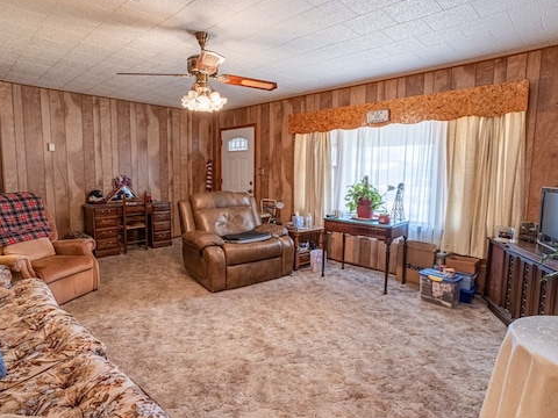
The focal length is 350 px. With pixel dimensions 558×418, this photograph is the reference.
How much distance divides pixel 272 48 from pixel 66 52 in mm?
2027

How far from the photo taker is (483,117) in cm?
367

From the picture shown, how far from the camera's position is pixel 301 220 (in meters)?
4.82

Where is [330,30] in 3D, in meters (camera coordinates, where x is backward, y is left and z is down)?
(-2.87, -0.41, -1.43)

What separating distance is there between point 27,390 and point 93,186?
4667mm

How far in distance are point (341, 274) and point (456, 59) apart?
2656 millimetres

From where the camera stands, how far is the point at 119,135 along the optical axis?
5.69 metres

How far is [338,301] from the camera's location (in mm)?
3572

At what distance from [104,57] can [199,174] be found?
346cm

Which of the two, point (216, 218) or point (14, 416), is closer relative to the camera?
point (14, 416)

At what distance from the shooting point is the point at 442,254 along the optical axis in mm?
3955

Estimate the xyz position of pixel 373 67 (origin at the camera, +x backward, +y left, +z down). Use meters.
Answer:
(-3.92, -1.02, -1.53)

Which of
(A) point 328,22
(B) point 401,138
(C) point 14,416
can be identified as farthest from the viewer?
(B) point 401,138

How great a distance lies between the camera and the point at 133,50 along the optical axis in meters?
3.28

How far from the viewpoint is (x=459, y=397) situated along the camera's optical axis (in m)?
2.11

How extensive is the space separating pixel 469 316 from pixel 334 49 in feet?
8.97

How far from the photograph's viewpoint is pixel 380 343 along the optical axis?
8.94ft

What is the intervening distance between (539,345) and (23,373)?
2.13 metres

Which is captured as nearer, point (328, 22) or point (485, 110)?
point (328, 22)

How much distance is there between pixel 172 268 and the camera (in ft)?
14.9

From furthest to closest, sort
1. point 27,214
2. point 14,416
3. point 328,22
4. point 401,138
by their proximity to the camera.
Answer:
point 401,138, point 27,214, point 328,22, point 14,416

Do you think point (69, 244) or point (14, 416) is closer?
point (14, 416)

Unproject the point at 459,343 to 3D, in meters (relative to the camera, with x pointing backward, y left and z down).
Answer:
(-2.77, -1.37, 1.03)
